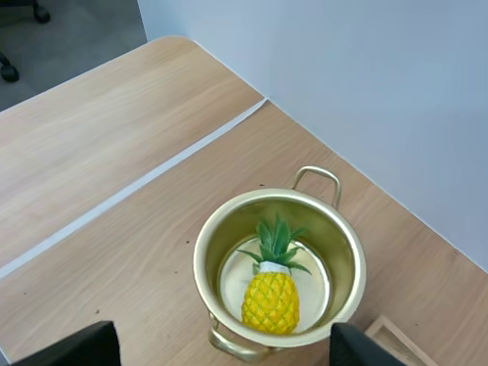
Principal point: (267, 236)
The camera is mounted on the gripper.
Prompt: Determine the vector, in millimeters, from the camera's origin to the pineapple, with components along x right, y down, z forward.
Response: [3, 67, 353]

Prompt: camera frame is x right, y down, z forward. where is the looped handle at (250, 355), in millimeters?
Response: [-13, 94, 299]

